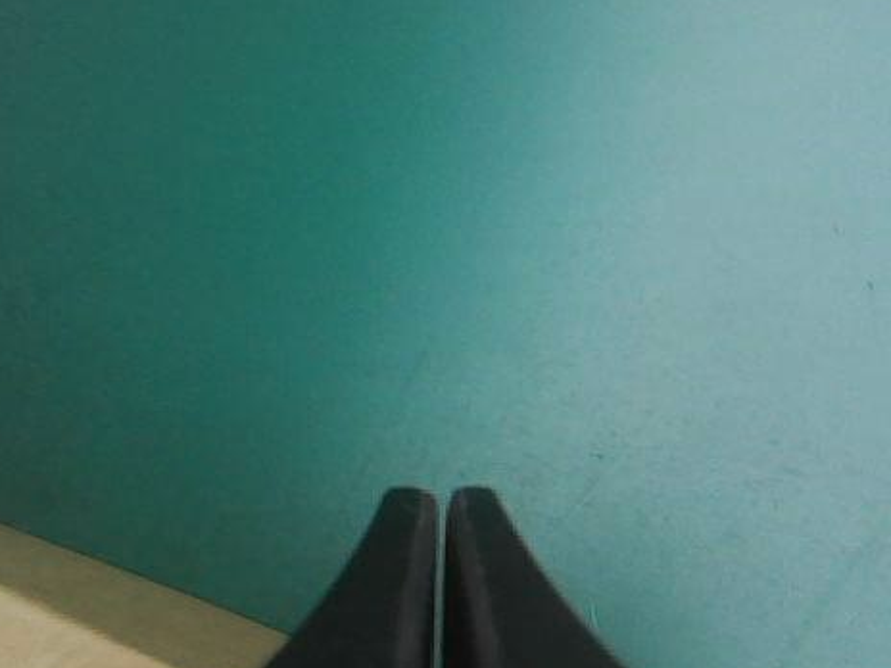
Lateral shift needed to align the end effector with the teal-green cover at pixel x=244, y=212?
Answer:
Left by 0.083m.
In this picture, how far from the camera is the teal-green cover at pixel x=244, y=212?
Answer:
0.419m.
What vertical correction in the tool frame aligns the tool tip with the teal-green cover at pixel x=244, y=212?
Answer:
Down by 0.036m.
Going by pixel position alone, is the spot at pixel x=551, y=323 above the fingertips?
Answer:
Yes.
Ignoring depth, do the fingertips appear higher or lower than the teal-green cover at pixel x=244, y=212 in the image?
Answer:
Lower.
